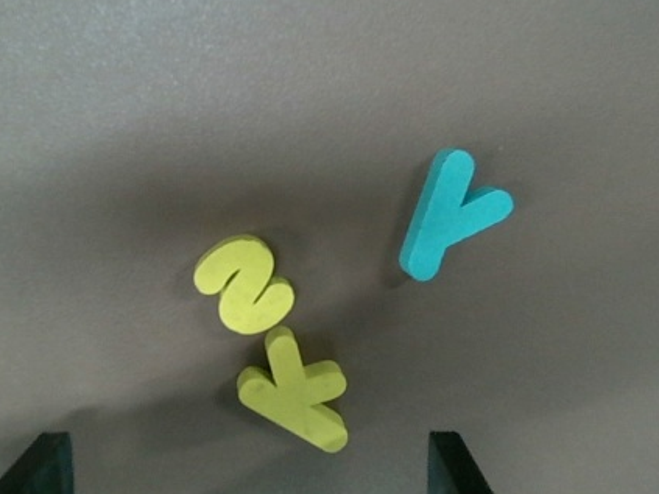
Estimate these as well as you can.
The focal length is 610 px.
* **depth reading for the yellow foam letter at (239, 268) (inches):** 6.0
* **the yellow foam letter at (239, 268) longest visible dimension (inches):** 1.0
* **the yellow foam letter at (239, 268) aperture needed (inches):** 0.7
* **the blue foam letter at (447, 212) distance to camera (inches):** 6.1
